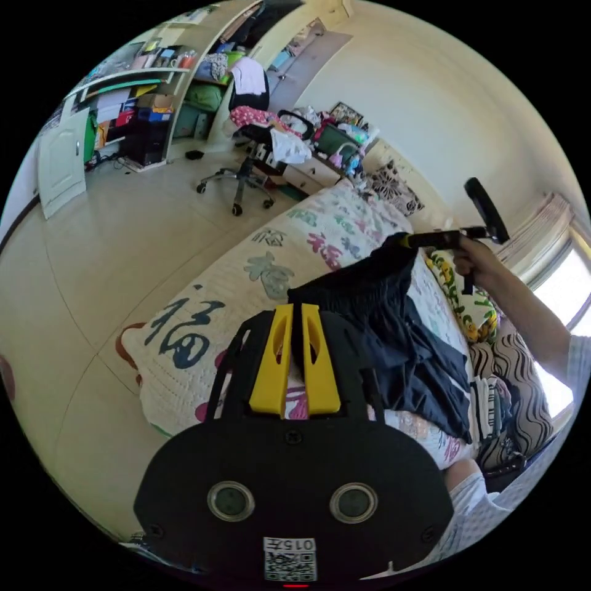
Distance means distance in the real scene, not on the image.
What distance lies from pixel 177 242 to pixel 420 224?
105.82 inches

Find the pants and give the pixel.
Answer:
(394, 332)

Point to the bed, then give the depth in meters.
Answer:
(202, 320), 0.199 meters

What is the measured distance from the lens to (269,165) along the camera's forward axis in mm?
1593

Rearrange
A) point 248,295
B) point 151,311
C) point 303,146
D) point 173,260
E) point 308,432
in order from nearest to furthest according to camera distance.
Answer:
point 308,432 → point 248,295 → point 151,311 → point 173,260 → point 303,146

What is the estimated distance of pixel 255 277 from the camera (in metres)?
0.277

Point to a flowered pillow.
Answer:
(458, 296)

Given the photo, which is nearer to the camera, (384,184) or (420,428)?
(420,428)

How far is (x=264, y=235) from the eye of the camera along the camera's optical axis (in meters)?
0.373

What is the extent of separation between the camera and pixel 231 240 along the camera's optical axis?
1.042m

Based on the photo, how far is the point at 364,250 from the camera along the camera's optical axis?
62.5cm

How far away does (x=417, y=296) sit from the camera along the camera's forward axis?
0.738 metres

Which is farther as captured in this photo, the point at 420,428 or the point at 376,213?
the point at 376,213

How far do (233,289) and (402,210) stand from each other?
224.5cm

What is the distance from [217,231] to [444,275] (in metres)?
2.091

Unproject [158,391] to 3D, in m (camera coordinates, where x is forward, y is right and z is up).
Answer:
(0.146, -0.163, -0.106)

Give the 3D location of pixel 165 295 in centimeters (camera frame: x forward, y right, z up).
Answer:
(67.1, -61.9, 3.0)

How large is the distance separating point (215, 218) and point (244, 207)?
0.310 meters

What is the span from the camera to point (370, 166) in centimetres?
162.0

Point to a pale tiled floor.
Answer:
(122, 228)

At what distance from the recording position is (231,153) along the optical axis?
1.701 meters
